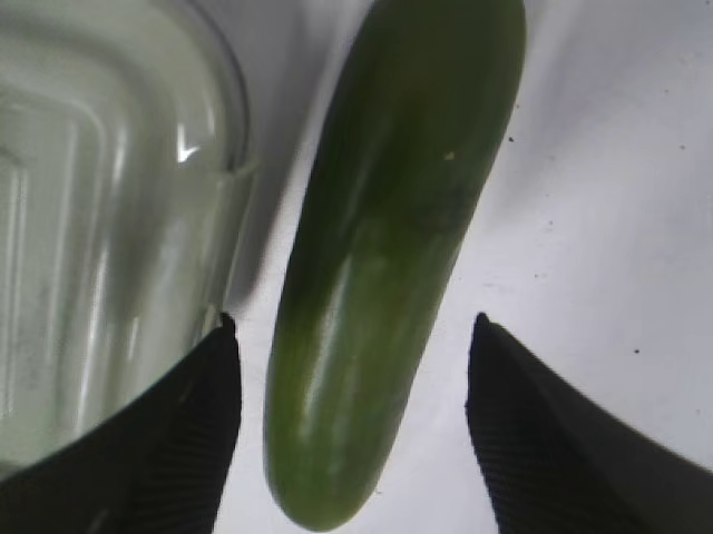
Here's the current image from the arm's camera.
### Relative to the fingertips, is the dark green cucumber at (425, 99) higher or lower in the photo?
The dark green cucumber at (425, 99) is higher in the photo.

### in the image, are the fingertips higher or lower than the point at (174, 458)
The fingertips are higher in the image.

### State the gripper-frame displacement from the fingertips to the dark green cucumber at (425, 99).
1.5 centimeters right, 5.4 centimeters up and 1.5 centimeters forward in the hand's frame.

